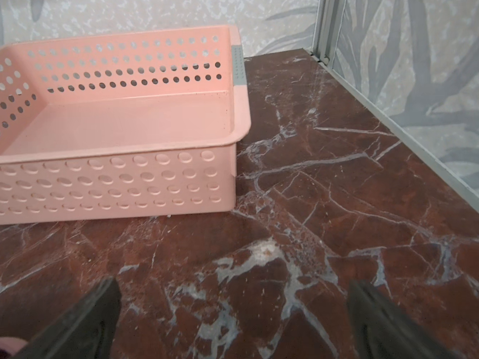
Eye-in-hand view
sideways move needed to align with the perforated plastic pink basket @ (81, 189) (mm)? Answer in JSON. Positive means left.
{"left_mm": 113}
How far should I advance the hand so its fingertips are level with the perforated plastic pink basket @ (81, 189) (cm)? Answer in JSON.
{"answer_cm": 8.6}
